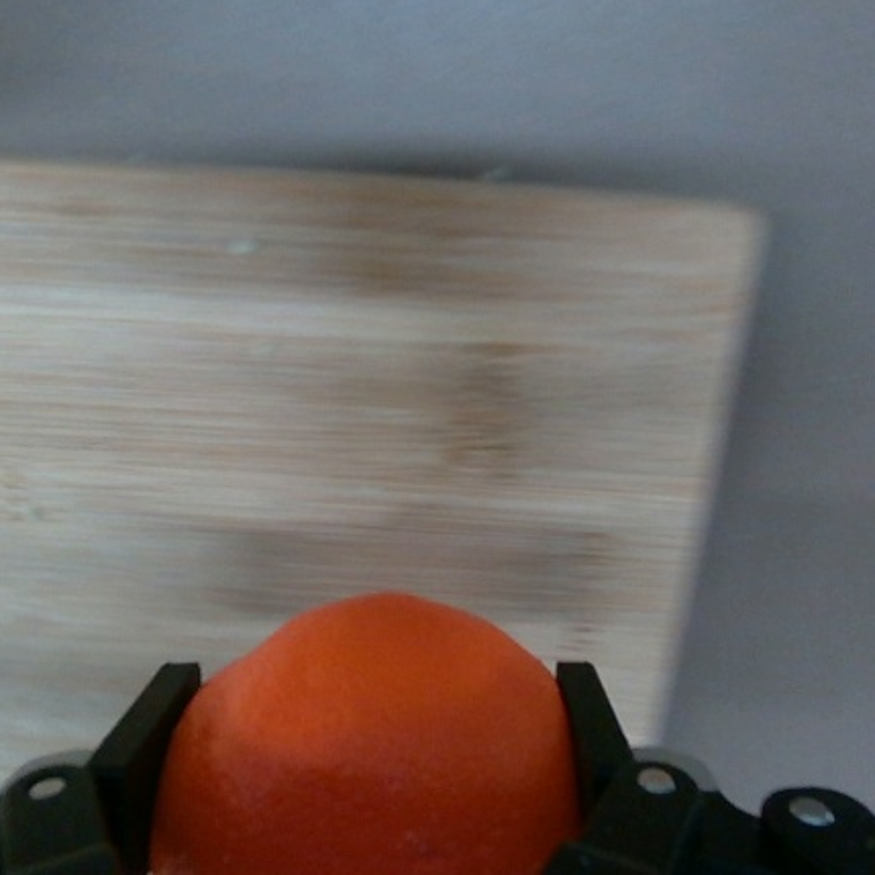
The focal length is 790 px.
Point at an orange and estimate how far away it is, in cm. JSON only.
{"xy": [390, 737], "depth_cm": 11.6}
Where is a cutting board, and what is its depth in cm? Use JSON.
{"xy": [115, 417], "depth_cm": 19.5}
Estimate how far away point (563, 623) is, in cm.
21.6
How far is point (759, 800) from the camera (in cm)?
25.7
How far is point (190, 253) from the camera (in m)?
0.179
